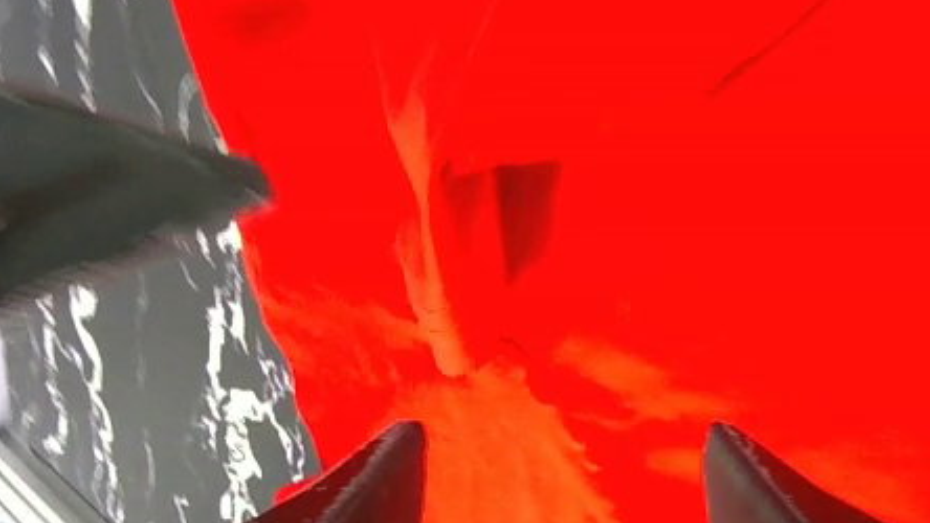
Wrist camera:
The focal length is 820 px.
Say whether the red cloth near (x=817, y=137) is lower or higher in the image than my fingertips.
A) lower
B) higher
B) higher
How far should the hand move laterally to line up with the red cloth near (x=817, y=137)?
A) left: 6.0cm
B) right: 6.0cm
B) right: 6.0cm
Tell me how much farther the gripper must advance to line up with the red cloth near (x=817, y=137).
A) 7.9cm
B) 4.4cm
A) 7.9cm
